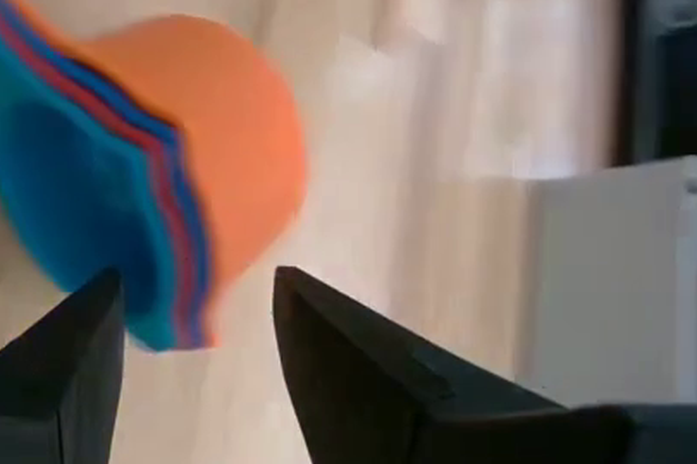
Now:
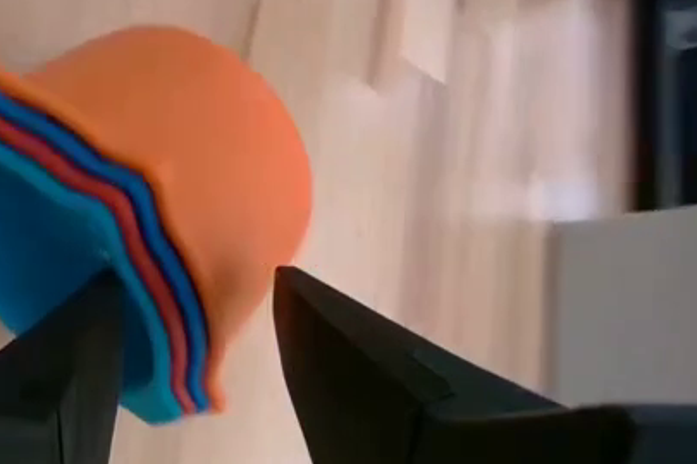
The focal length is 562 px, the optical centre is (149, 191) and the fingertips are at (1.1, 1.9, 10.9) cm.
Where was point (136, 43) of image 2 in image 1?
[173, 29]
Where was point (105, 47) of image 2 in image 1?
[149, 29]
